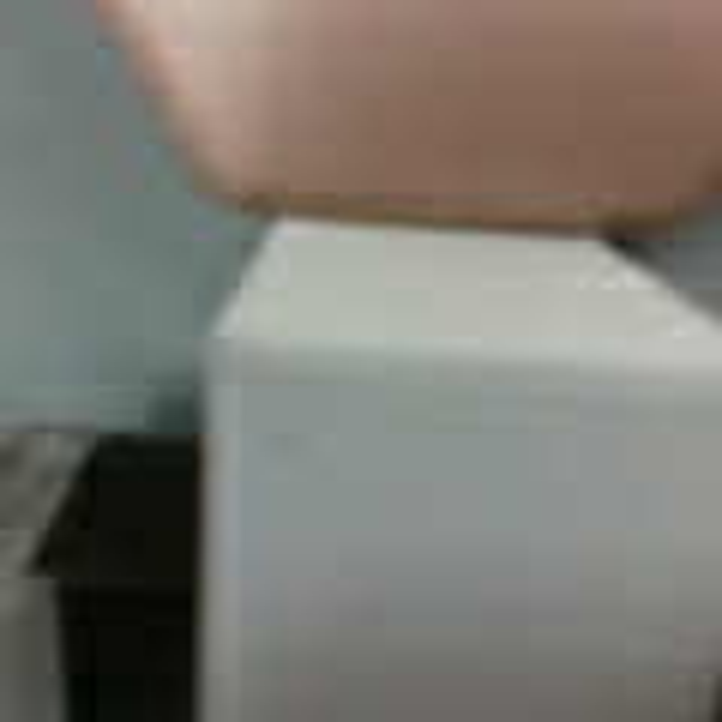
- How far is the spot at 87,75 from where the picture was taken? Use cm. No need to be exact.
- 7 cm
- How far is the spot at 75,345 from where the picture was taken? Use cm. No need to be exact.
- 7 cm
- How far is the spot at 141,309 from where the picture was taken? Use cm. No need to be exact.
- 7 cm
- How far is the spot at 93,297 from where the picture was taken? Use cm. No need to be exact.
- 7 cm
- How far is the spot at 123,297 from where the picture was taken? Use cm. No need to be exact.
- 7 cm
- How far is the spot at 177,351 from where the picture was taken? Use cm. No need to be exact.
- 7 cm
